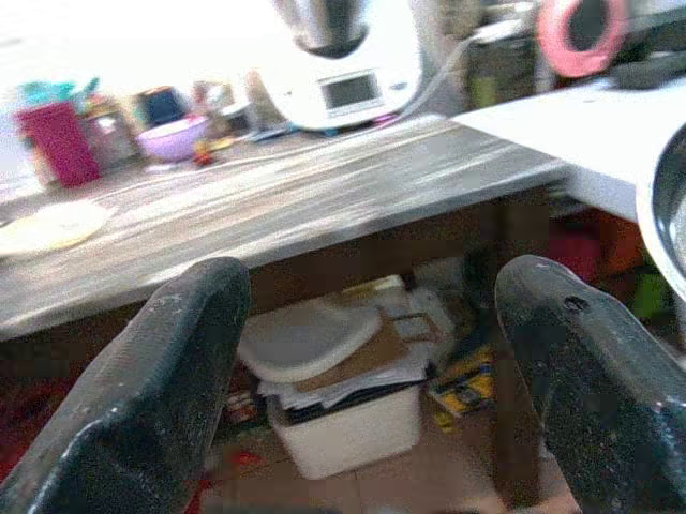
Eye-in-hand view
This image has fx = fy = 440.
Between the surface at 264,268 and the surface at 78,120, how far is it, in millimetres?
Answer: It's about 663 mm.
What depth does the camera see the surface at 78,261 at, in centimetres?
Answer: It's 49.8 cm away.
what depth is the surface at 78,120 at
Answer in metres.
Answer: Estimated at 0.856 m.
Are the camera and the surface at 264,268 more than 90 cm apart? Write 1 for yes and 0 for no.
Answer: 0
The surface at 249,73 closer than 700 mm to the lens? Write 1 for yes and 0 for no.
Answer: 0
